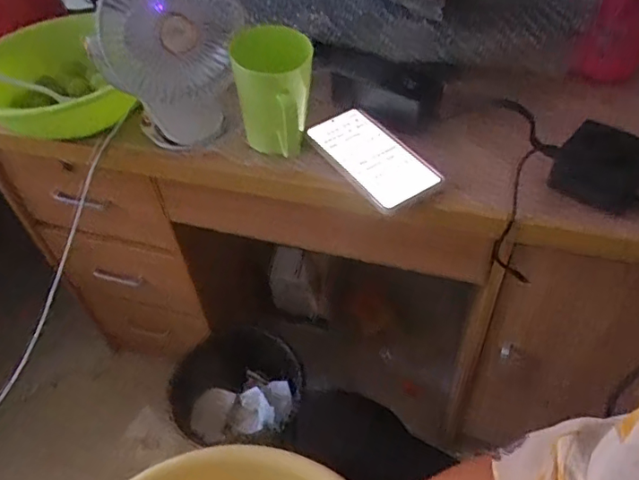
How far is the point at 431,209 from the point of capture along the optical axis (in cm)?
55.8

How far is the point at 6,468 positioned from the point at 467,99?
1.10m

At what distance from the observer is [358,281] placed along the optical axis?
1148 millimetres

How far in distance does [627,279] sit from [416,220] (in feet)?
0.72

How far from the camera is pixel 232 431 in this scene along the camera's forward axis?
1.02 meters

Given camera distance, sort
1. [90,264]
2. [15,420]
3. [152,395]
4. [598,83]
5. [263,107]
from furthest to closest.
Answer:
[152,395] > [15,420] > [90,264] > [598,83] > [263,107]

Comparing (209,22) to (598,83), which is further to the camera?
(598,83)

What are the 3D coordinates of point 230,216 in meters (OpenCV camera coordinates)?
(-0.121, -0.032, 0.737)

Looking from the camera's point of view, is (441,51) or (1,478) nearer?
(441,51)

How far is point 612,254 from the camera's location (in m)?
0.52

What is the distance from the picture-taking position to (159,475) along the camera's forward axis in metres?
0.56

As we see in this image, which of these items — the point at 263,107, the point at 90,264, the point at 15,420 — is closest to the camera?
the point at 263,107

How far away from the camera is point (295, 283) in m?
1.18

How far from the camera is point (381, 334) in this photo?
4.091ft

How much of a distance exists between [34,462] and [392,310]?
2.659ft

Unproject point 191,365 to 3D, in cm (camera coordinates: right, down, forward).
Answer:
(-25.1, 24.7, 105.6)

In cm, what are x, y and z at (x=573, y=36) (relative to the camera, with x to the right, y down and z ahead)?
(28.0, -22.5, 59.7)

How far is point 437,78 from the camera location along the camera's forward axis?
2.174ft

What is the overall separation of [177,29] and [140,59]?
0.06 m

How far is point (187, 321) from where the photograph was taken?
1046 mm

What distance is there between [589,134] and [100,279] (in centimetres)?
84.7

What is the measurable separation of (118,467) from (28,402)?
0.24 m

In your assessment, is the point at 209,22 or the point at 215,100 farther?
the point at 215,100
